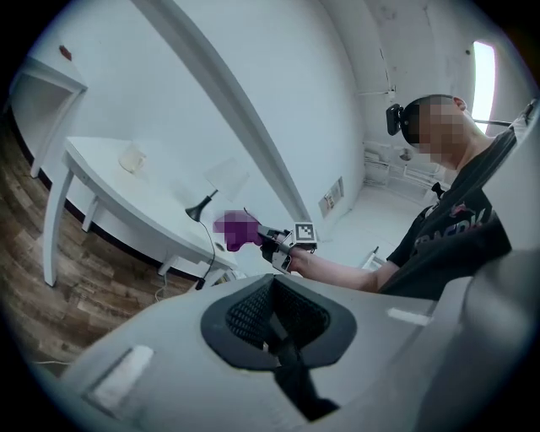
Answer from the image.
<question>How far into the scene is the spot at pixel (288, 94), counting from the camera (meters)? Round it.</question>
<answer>Approximately 0.75 meters.</answer>
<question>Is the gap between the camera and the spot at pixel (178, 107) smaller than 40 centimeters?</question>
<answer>Nope.</answer>
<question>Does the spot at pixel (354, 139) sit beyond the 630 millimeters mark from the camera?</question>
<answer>Yep.</answer>
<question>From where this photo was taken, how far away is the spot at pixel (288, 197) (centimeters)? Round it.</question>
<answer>The spot at pixel (288, 197) sits about 139 centimeters away.</answer>
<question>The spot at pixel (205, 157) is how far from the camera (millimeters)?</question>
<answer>Its depth is about 785 millimeters.</answer>
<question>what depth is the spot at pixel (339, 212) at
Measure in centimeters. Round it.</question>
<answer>It's roughly 203 centimeters from the lens.</answer>
